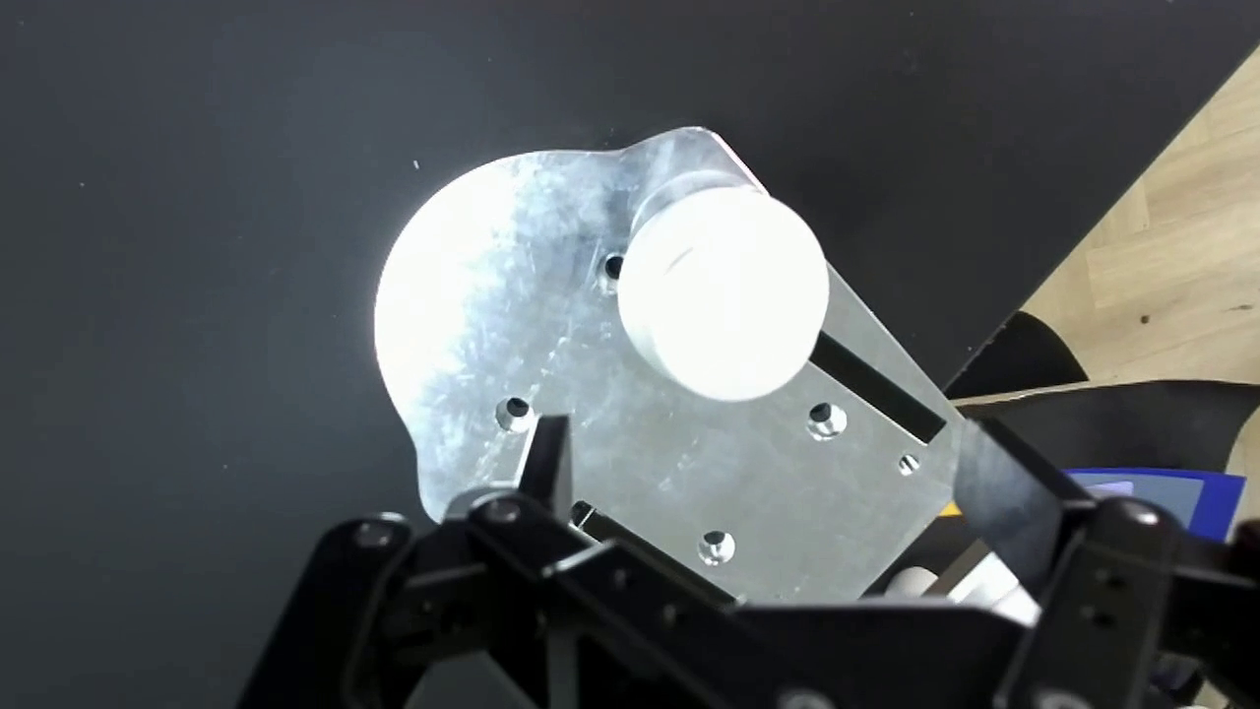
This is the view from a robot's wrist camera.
Before I do anything, I need to know how wide the bottle is.
[a] 2.1 inches
[b] 4.9 inches
[c] 3.2 inches
[d] 1.4 inches
a
Compare the table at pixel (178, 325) with the bottle: which one is closer to the camera?
[a] the table
[b] the bottle
b
What distance separates the metal plate from the camera?
[a] 4.1 inches
[b] 6.6 inches
[c] 2.5 inches
[d] 10.6 inches
d
